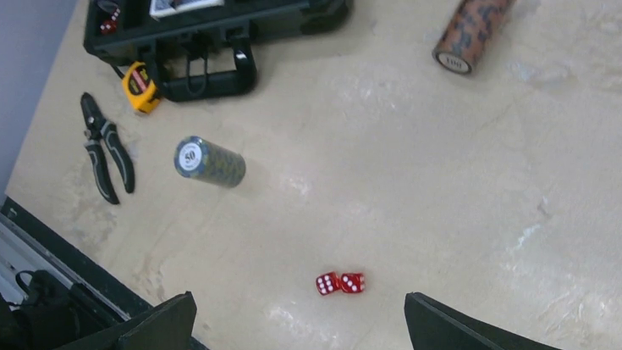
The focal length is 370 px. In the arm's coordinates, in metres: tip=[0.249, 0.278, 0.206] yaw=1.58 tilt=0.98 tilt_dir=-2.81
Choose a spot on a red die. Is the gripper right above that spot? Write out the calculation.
Red die: pixel (352, 279)
Spot straight below the gripper: (393, 285)
Offset right in the picture: about -0.032 m
Offset up in the picture: about 0.005 m
Picture right, in the arm's axes = (cos(yaw), sin(yaw)) = (cos(1.58), sin(1.58)) = (-0.009, 1.000)
Picture up, in the arm's axes = (-sin(yaw), cos(yaw)) = (-1.000, -0.009)
Move = offset right * picture right + offset up * picture up = -0.032 * (-0.009, 1.000) + 0.005 * (-1.000, -0.009) = (-0.005, -0.032) m
New position = tip + move = (0.249, 0.278) + (-0.005, -0.032) = (0.244, 0.246) m
Length of the move = sqrt((-0.005)^2 + (-0.032)^2) = 0.032 m
Lined up (within 0.02 m)? 0.032 >= 0.02, so no
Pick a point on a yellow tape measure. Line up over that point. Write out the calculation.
Yellow tape measure: pixel (140, 88)
Spot straight below the gripper: (393, 285)
Offset right in the picture: about -0.288 m
Offset up in the picture: about 0.233 m
Picture right, in the arm's axes = (cos(yaw), sin(yaw)) = (cos(1.58), sin(1.58)) = (-0.009, 1.000)
Picture up, in the arm's axes = (-sin(yaw), cos(yaw)) = (-1.000, -0.009)
Move = offset right * picture right + offset up * picture up = -0.288 * (-0.009, 1.000) + 0.233 * (-1.000, -0.009) = (-0.230, -0.290) m
New position = tip + move = (0.249, 0.278) + (-0.230, -0.290) = (0.019, -0.012) m
Length of the move = sqrt((-0.230)^2 + (-0.290)^2) = 0.370 m
Lined up to begin with (within 0.02 m)? 0.370 >= 0.02, so no
